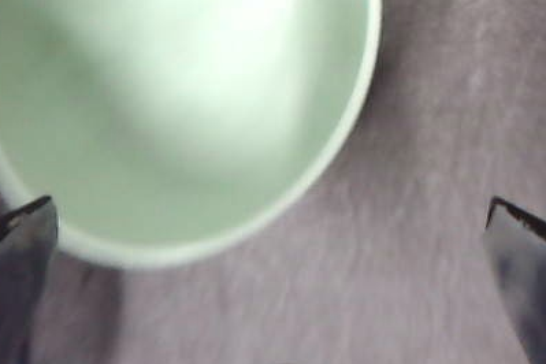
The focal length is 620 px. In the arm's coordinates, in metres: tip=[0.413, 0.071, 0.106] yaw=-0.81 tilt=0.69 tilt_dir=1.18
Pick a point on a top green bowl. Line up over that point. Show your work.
Top green bowl: pixel (174, 37)
Where the gripper would land: (351, 228)
Error right in the picture ~ -0.068 m
Error up in the picture ~ 0.075 m
Picture right, in the arm's axes = (cos(yaw), sin(yaw)) = (cos(-0.81), sin(-0.81)) = (0.689, -0.724)
Picture up, in the arm's axes = (-sin(yaw), cos(yaw)) = (0.724, 0.689)
Move = error right * picture right + error up * picture up = -0.068 * (0.689, -0.724) + 0.075 * (0.724, 0.689) = (0.007, 0.101) m
Goal = tip + move = (0.413, 0.071) + (0.007, 0.101) = (0.420, 0.172) m
Distance to move = sqrt(0.007**2 + 0.101**2) = 0.101 m
Already lined up (within 0.02 m)? 0.101 >= 0.02, so no
